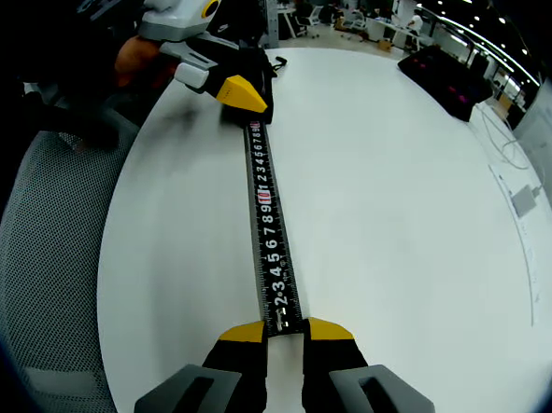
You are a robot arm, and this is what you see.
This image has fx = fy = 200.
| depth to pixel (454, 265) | 4.7 in |
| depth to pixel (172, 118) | 10.3 in |
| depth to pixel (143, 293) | 5.2 in |
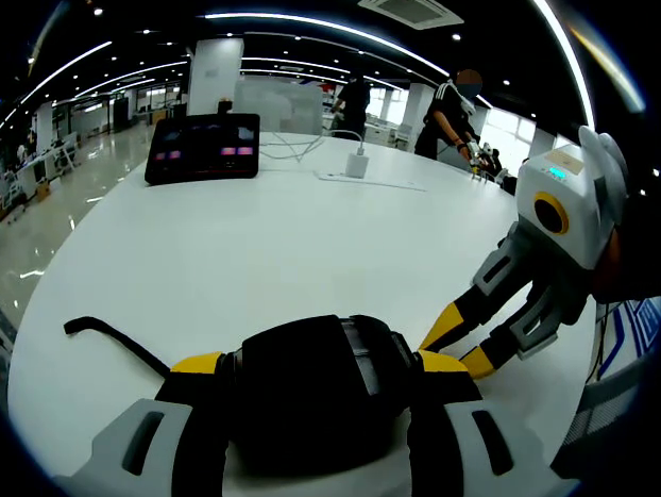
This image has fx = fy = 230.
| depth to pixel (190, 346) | 5.1 in |
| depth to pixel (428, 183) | 25.4 in |
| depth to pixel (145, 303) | 5.6 in |
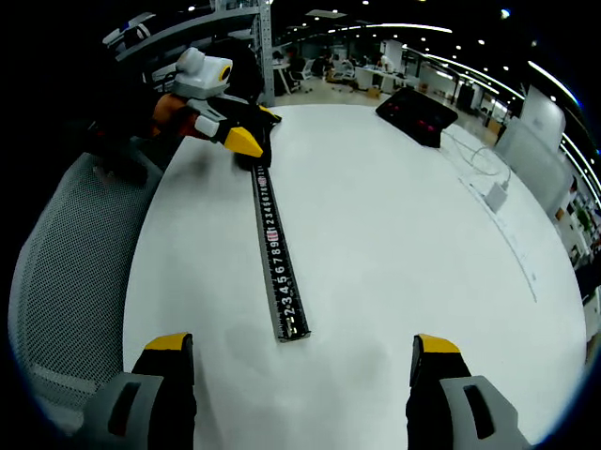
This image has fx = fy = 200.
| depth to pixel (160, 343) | 3.2 in |
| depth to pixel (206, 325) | 6.0 in |
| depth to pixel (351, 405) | 4.5 in |
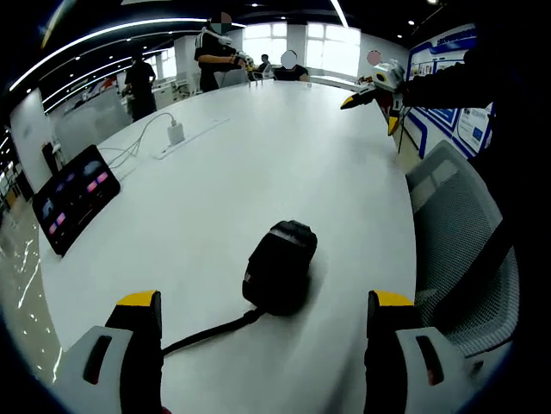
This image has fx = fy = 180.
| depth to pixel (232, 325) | 6.1 in |
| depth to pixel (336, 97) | 40.4 in |
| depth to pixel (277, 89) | 44.1 in |
